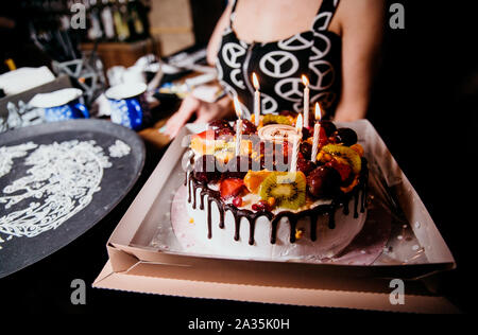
The white frosted cake located at x=273, y=191 sits 39 cm from the camera.
The surface at x=81, y=276 appears at a camera distance of 42 cm.
The distance from the camera to the kiwi slice located at x=285, y=189 is 39 cm.
Checking the surface at x=397, y=229 against the pink cake tray located at x=285, y=279, the one with less depth is the pink cake tray located at x=285, y=279.
The dark cherry located at x=323, y=182 is at a depth of 39 cm.
The distance between the lens and the surface at x=176, y=240 is 46 cm.
